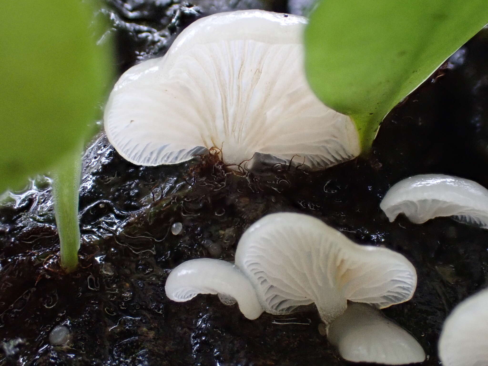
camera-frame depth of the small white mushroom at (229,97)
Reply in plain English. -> The camera is 0.035 m from the small white mushroom at (229,97).
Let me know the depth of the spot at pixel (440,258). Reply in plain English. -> The spot at pixel (440,258) sits about 0.037 m away.
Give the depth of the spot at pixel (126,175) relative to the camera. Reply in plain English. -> The depth is 0.042 m.
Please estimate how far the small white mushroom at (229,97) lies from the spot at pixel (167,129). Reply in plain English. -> ~0.005 m
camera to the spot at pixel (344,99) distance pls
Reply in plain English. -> Close to 0.031 m.
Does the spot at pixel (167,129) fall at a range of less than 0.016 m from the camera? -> no
